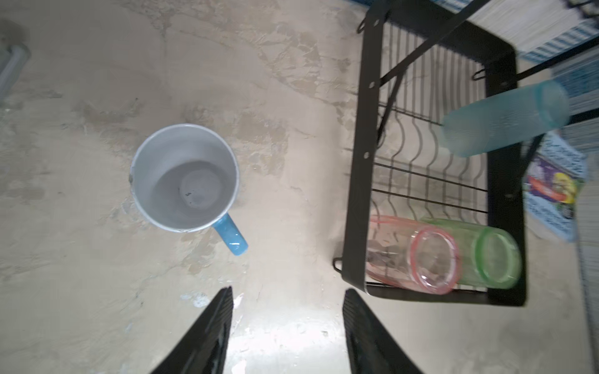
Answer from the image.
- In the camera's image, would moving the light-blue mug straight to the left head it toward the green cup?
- No.
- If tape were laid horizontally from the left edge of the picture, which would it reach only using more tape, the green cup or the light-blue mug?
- The green cup.
